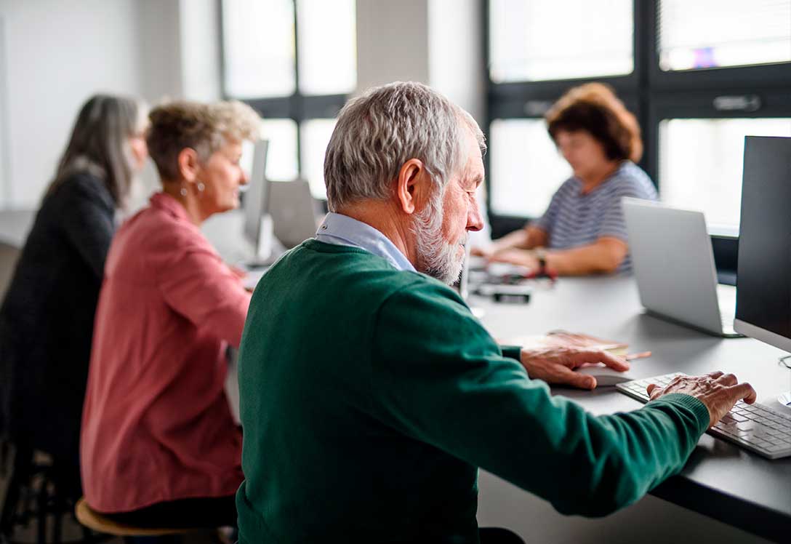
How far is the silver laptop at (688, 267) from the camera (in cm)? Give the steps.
Edges: (624, 198), (740, 336)
True span ≈ 41.3 cm
Apparent span = sqrt((740 - 624)^2 + (336 - 198)^2) = 180 px
Focal length ≈ 880 px
Distance = focal length * true span / apparent span = 880 * 41.3 / 180 = 201.9 cm
